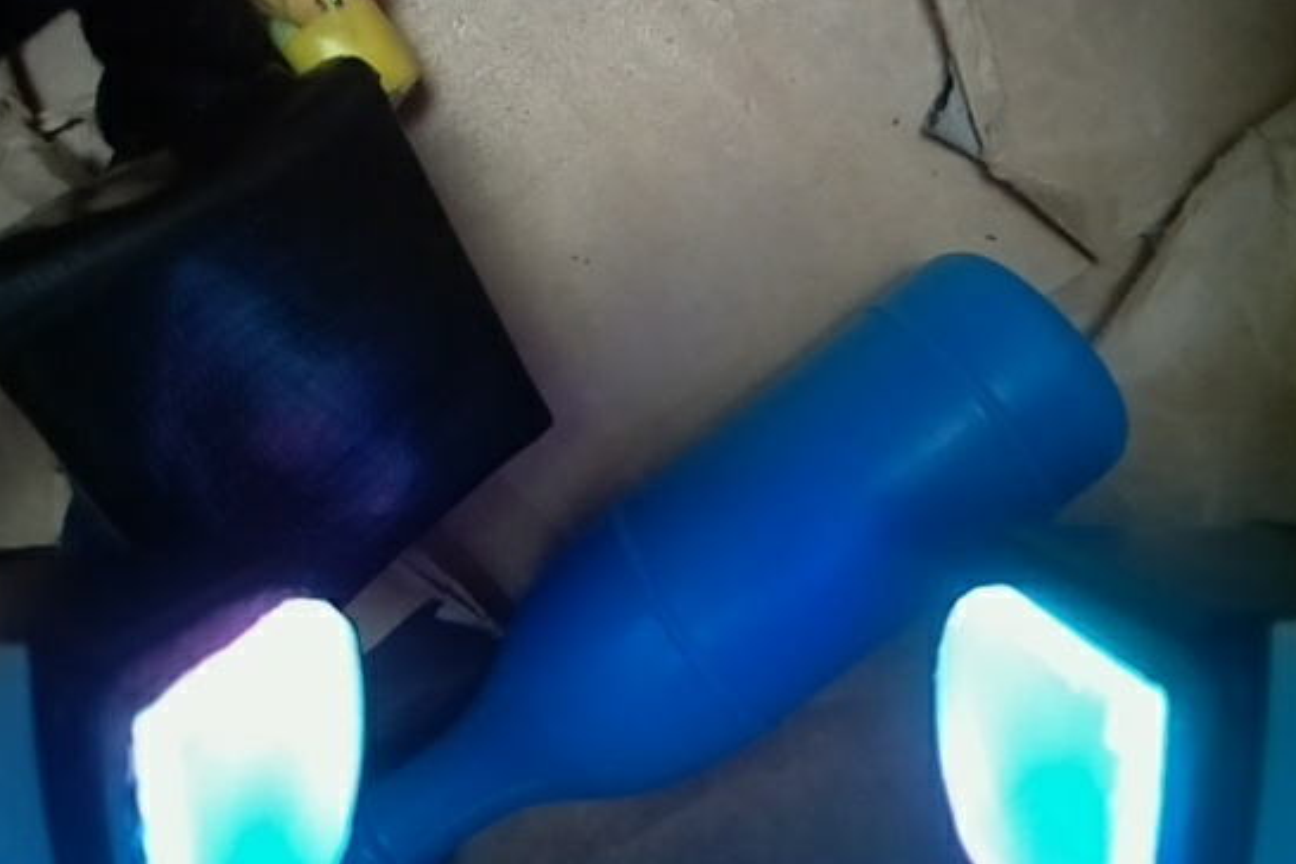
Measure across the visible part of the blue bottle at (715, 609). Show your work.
Actual size: about 3.1 cm
Edge pixels: (627, 496), (792, 708)
Size in the image = sqrt((792 - 627)^2 + (708 - 496)^2) = 269 px
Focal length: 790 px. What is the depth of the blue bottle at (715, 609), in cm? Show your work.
Depth = focal length * actual size / size in the image = 790 * 3.1 / 269 = 9.1 cm
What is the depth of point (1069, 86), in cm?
10.4
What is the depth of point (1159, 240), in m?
0.106
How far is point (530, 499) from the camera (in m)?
0.113
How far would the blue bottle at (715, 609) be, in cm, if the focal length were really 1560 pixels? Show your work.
Depth = focal length * actual size / size in the image = 1560 * 3.1 / 269 = 18.0 cm
